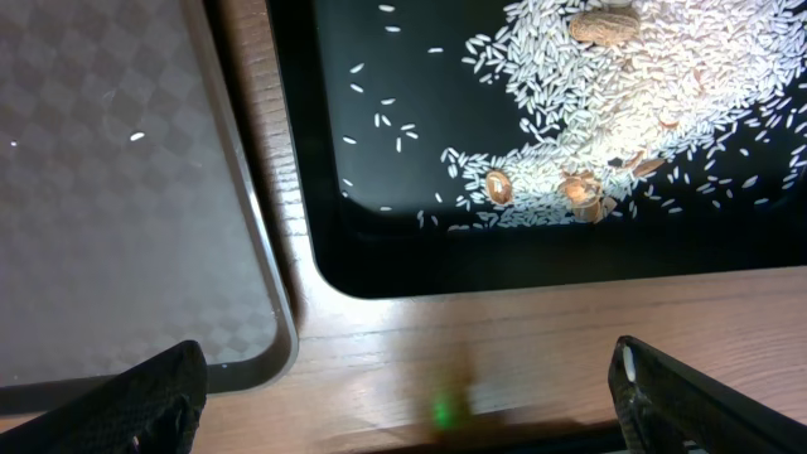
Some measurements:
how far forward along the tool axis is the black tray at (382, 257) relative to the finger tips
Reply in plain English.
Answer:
11.8 centimeters forward.
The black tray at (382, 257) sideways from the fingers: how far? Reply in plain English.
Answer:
Approximately 1.0 centimeters left.
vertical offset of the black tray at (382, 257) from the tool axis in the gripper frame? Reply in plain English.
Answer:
Move 3.4 centimeters down.
